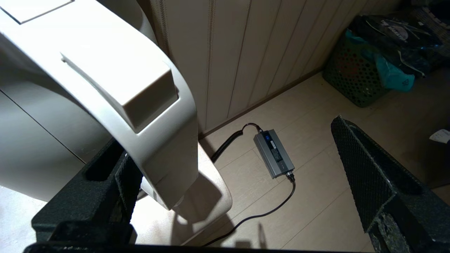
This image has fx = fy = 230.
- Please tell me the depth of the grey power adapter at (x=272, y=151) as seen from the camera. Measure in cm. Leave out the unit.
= 105.9
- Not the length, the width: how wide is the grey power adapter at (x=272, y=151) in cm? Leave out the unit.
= 11.4
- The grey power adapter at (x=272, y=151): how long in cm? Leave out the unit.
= 22.9
